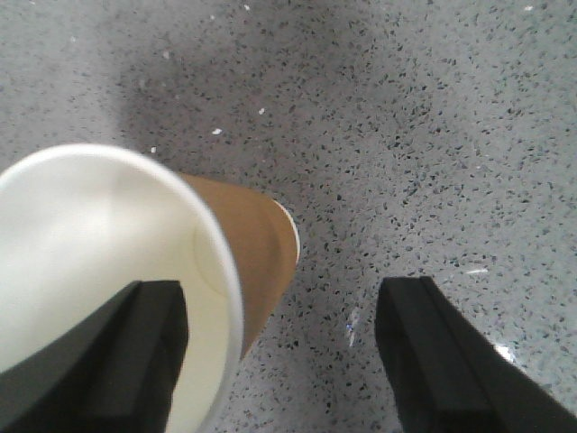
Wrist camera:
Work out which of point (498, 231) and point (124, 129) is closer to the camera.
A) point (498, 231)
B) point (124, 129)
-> A)
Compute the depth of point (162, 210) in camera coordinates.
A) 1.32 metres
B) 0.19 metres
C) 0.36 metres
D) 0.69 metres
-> B)
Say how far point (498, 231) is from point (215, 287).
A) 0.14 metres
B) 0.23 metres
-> A)
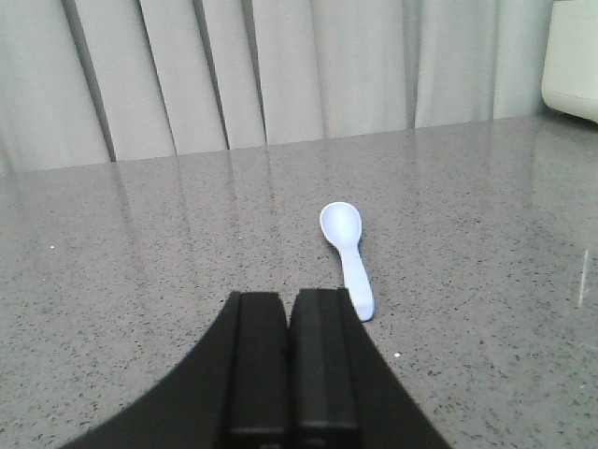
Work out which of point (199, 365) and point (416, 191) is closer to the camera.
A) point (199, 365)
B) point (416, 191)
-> A)
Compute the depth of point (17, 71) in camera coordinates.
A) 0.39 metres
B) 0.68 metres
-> B)
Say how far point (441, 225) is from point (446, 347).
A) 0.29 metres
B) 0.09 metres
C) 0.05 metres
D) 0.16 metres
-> D)
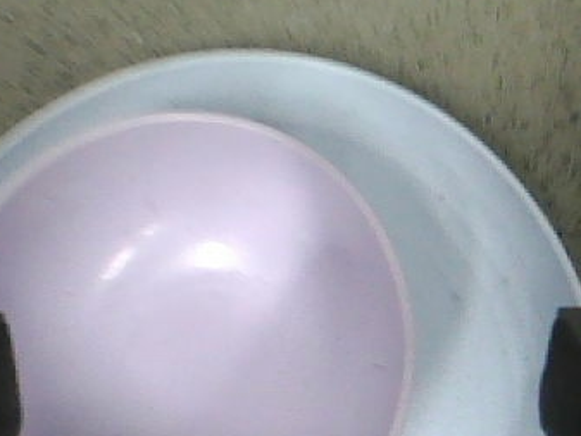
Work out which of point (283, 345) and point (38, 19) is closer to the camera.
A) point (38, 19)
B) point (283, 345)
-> B)
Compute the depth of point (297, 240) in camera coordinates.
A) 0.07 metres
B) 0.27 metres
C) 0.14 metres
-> B)
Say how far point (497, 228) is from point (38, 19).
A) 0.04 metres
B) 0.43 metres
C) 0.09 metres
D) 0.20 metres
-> D)
